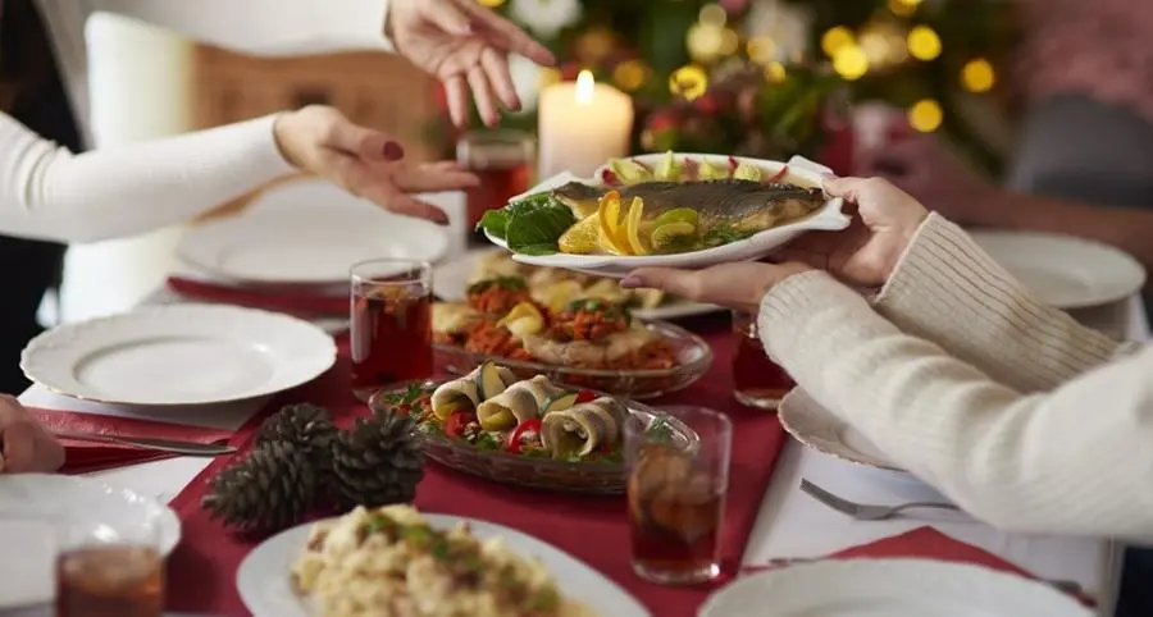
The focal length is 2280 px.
- Find the distance between the folded napkin seen at (925, 551) and the camera.
(A) 1.72 m (B) 0.82 m
- (A)
- Which object, the glass serving bowl seen at (533, 465) or the empty white plate seen at (179, 356), has more distance to the camera?
(A) the empty white plate (B) the glass serving bowl
- (A)
- Where along the depth axis is the fish fillet dish seen at (652, 209), counting from the camera?
(A) 3.64 m (B) 1.90 m
- (B)
- camera to the spot at pixel (72, 499) distance pls
(A) 0.60 m (B) 2.92 m (C) 1.73 m (D) 1.02 m
- (C)
